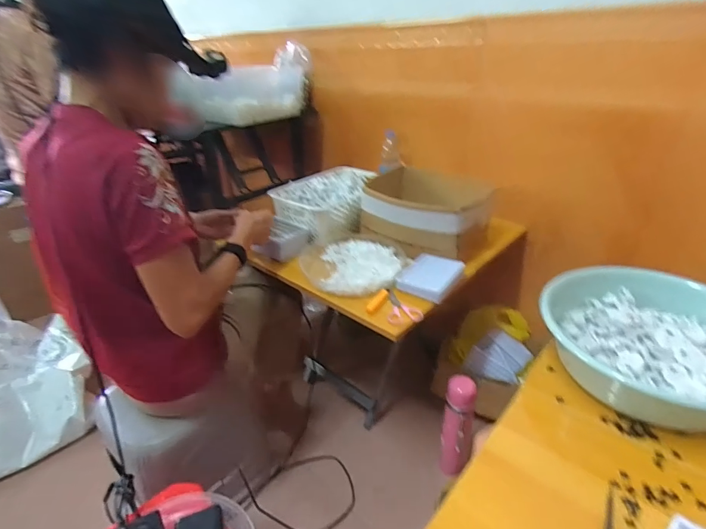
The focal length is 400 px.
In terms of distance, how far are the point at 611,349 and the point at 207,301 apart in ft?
2.096

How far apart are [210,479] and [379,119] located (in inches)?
41.07

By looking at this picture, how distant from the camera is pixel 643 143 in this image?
0.862m

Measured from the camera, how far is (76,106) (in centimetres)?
63.0

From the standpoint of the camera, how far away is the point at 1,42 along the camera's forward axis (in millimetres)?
965

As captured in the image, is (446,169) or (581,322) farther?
(446,169)

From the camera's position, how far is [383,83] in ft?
3.793

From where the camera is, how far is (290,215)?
1004 millimetres

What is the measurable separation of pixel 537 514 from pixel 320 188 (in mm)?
839

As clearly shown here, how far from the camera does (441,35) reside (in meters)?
1.000

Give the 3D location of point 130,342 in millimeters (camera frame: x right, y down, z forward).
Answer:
(-398, 139, 719)

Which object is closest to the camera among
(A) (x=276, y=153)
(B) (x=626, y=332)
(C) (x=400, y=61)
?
(B) (x=626, y=332)

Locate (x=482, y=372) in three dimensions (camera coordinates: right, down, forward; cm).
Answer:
(35.5, 29.4, 109.3)

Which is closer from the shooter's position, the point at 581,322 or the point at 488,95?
the point at 581,322

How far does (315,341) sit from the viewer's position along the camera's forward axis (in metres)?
1.184

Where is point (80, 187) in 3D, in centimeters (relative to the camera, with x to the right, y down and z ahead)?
(-41.0, -11.5, 60.5)

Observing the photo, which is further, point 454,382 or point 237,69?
point 237,69

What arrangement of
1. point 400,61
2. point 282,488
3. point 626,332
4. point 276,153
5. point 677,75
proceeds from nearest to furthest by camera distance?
point 626,332 → point 677,75 → point 282,488 → point 400,61 → point 276,153

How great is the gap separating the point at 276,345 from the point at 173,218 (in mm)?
556

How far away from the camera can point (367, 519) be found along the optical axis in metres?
0.928

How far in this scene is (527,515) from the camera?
424 millimetres

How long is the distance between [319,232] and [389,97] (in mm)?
494

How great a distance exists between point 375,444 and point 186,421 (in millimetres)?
485
